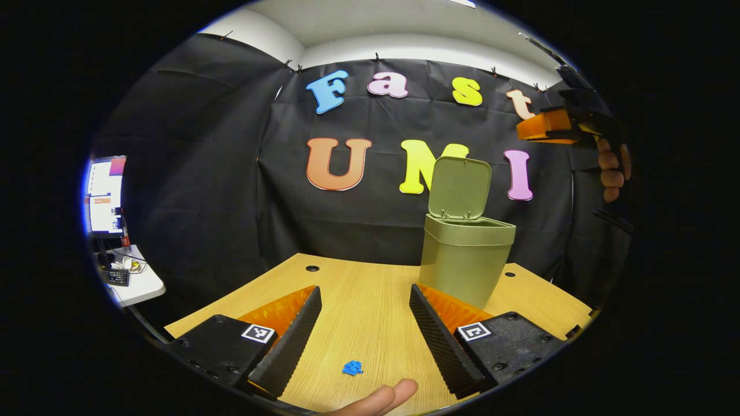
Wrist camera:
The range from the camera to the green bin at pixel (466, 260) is 30.0 centimetres.
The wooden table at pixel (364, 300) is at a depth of 43.1 centimetres.
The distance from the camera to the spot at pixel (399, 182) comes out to 76.3 centimetres.
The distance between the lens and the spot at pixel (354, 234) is 75.6 centimetres.
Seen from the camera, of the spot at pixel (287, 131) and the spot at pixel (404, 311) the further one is the spot at pixel (287, 131).
